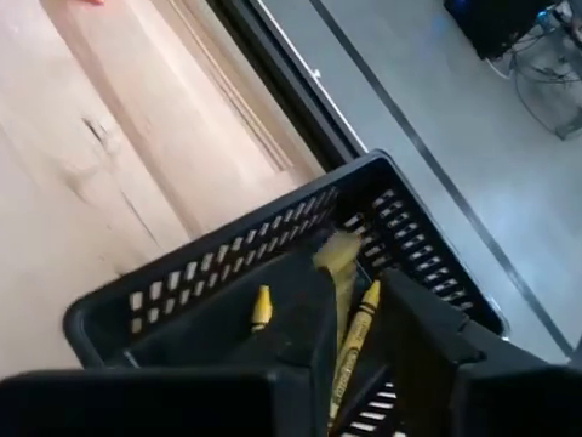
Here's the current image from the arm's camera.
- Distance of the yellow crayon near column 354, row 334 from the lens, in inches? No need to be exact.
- 8 inches
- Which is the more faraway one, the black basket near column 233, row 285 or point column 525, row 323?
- point column 525, row 323
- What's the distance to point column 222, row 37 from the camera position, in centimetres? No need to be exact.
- 26 centimetres
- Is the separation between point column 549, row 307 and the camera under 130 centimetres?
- no
